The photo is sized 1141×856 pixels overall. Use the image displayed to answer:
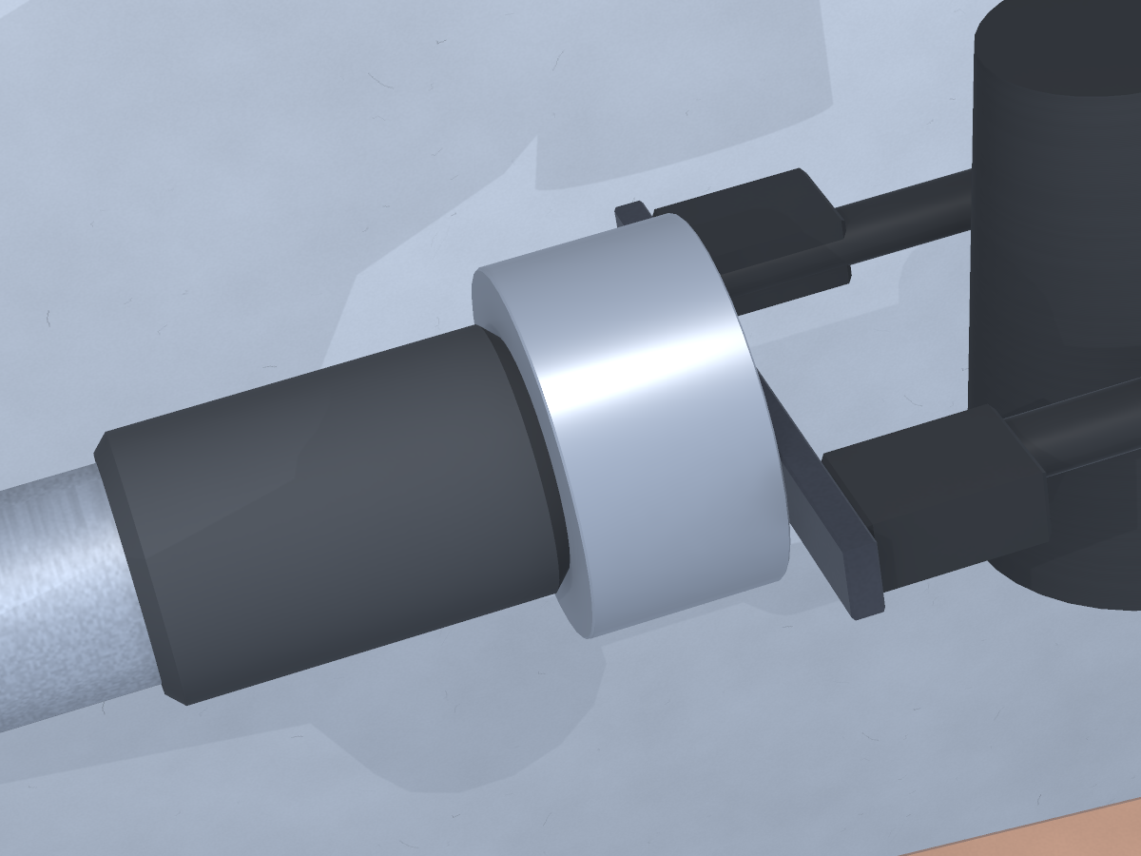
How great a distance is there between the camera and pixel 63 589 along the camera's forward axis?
1.778 feet

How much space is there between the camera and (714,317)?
0.549 m

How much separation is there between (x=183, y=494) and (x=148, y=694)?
38.5 cm

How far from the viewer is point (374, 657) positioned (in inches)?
36.86

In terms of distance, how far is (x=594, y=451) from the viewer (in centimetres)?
54.2

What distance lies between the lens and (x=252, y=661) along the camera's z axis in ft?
1.810

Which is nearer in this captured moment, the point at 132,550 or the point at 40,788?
the point at 132,550

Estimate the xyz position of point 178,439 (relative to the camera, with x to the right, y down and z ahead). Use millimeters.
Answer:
(-67, 2, 551)

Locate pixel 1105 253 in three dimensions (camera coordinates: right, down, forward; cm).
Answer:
(9.3, -3.0, 56.0)

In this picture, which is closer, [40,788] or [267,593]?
[267,593]

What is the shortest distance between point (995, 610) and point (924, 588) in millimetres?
32

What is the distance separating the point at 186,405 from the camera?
84.2 centimetres

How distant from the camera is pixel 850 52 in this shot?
82.4 cm

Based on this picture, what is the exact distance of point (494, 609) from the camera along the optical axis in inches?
22.32

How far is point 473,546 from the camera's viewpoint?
551mm

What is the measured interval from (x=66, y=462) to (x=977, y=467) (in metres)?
0.366

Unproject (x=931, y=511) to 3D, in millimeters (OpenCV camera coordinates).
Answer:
(60, 14, 531)

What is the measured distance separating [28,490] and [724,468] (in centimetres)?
12.0

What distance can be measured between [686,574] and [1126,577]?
0.290 feet

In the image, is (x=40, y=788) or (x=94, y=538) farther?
(x=40, y=788)

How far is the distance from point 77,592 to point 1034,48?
0.626 feet
